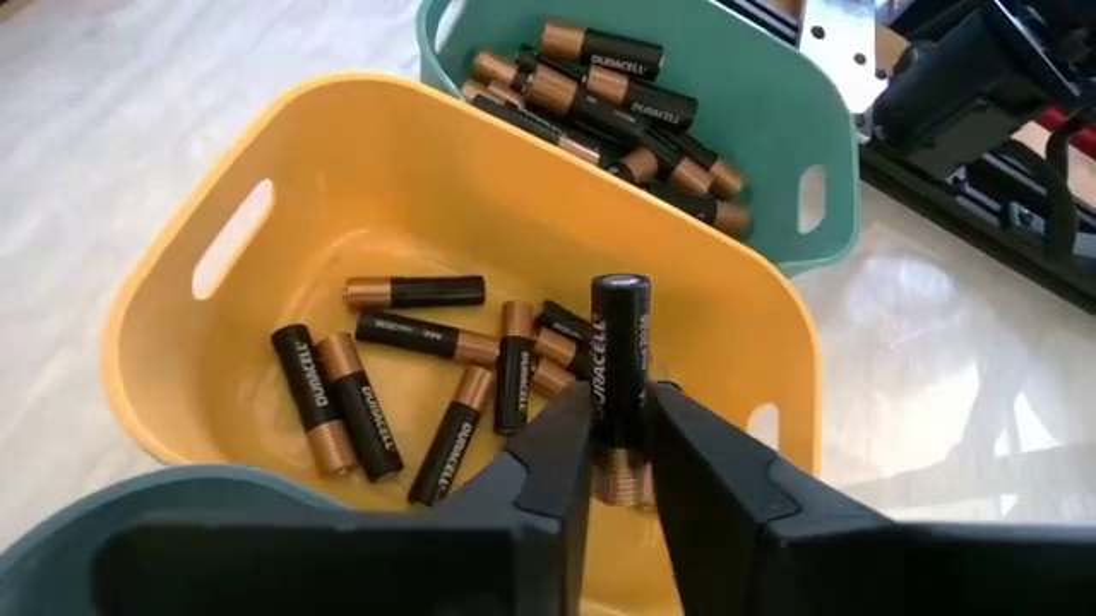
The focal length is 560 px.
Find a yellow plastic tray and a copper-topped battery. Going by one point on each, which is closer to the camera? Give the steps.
Yellow plastic tray: at (420, 190), depth ≈ 16.8 cm
Copper-topped battery: at (492, 69), depth ≈ 21.5 cm
Compare the depths: 16.8 < 21.5
Closer: yellow plastic tray
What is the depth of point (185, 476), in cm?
9.1
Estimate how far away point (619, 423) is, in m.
0.096
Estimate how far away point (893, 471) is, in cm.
22.8
